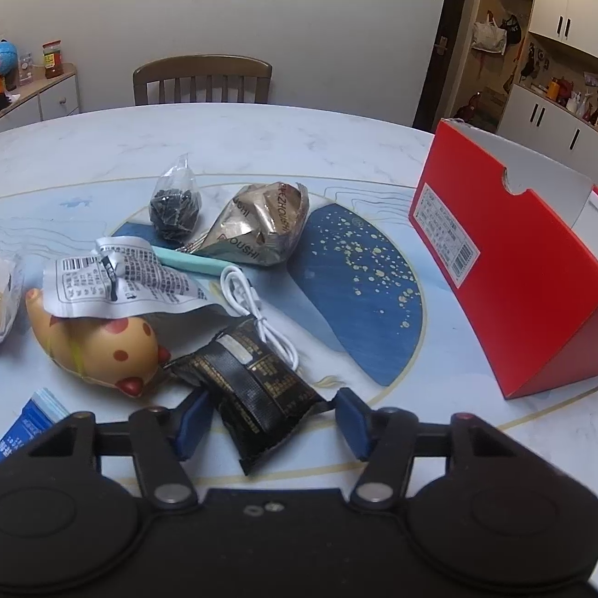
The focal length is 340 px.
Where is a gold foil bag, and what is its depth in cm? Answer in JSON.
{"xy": [258, 229], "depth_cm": 21.3}
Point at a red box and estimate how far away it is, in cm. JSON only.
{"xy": [544, 268], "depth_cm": 15.2}
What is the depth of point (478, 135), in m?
0.245
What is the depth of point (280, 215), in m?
0.209
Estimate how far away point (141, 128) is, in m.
0.422
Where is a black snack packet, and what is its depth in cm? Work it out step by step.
Location: (261, 399)
Opposite edges: (211, 342), (286, 437)
Size in the image = √((286 − 211)² + (437 − 342)²) = 121 px
True size ≈ 5.1 cm
Distance from the camera = focal length × true size ÷ size in the image = 340 × 5.1 ÷ 121 = 14.3 cm
